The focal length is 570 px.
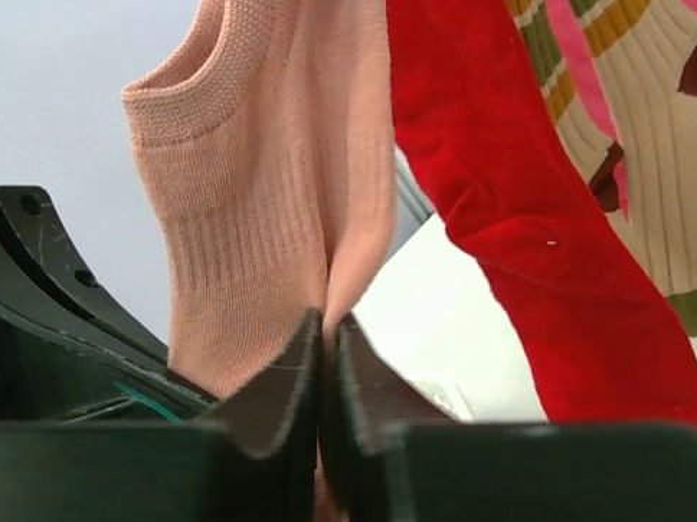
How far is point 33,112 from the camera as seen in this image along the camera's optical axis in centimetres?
76.6

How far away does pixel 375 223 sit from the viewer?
13.2cm

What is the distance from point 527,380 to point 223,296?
42.3cm

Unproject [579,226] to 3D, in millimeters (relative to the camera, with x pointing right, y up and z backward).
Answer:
(85, 13, -207)

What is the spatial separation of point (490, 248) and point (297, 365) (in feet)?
0.42

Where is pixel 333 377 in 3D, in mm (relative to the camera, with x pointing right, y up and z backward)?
(-3, -24, -116)

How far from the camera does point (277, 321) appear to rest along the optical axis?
0.481ft

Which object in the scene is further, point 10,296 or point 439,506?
point 10,296

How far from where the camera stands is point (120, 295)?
0.82 m

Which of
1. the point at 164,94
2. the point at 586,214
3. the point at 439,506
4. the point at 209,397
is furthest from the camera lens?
the point at 586,214

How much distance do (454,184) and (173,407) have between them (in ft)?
0.41

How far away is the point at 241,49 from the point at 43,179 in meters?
0.77

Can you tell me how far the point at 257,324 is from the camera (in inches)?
5.78

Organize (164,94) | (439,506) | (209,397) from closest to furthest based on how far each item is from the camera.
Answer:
(439,506) → (164,94) → (209,397)

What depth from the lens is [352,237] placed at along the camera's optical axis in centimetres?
13.6

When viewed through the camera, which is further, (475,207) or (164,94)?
(475,207)

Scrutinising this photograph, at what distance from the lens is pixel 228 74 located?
12.9cm

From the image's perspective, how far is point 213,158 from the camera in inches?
5.29

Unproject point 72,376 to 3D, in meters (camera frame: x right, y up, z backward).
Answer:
(-0.076, -0.032, -0.153)

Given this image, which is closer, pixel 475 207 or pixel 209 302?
pixel 209 302

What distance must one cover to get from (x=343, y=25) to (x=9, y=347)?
0.420 feet

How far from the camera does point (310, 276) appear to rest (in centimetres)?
14.2

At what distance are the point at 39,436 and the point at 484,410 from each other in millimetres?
515
